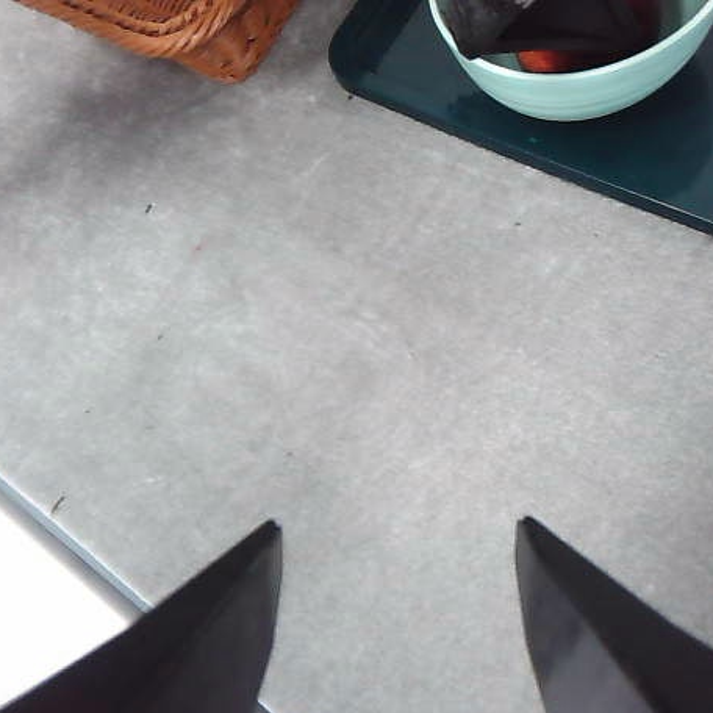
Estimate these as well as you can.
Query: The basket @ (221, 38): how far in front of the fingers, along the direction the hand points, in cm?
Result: 28.4 centimetres.
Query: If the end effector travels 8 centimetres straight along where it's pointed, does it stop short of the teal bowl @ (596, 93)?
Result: Yes.
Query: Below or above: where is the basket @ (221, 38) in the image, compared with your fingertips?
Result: Above.
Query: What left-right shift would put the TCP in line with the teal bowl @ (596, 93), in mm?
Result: 76 millimetres right.
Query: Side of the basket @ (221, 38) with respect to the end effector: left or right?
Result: Left.
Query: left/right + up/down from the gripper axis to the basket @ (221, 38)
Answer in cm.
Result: 8.7 centimetres left, then 10.0 centimetres up.
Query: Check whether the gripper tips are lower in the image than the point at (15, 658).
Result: No.
